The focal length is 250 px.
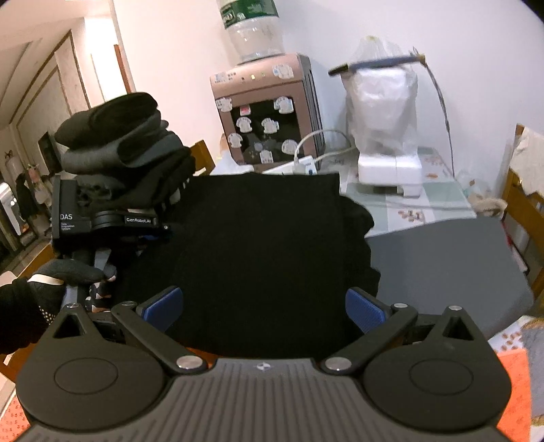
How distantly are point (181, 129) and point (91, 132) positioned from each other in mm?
772

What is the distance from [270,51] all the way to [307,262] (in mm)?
675

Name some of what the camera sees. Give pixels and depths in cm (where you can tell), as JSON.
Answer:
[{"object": "water dispenser", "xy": [269, 116]}, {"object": "black garment", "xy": [258, 245], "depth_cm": 28.6}, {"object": "plastic-covered appliance", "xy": [384, 112], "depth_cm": 42.8}, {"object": "table", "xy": [442, 262], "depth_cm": 27.5}]

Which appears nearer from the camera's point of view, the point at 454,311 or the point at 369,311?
the point at 454,311

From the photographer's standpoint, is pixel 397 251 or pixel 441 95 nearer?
pixel 397 251

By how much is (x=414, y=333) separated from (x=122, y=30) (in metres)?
1.406

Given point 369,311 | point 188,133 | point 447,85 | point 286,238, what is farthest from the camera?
point 188,133

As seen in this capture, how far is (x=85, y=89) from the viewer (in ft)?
6.397

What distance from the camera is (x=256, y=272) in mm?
260

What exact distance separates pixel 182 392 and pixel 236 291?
0.209m

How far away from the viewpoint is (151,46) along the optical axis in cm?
81.8

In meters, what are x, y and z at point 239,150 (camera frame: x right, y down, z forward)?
(-0.076, -0.241, 0.761)

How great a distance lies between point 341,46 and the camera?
0.645 metres

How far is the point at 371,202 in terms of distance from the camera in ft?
1.698

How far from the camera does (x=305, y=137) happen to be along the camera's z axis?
0.655 metres

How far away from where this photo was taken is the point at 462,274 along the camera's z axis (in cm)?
24.9

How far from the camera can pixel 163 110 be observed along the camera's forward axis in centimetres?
100.2

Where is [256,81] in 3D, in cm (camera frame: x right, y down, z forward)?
(-1.8, -40.2, 61.4)
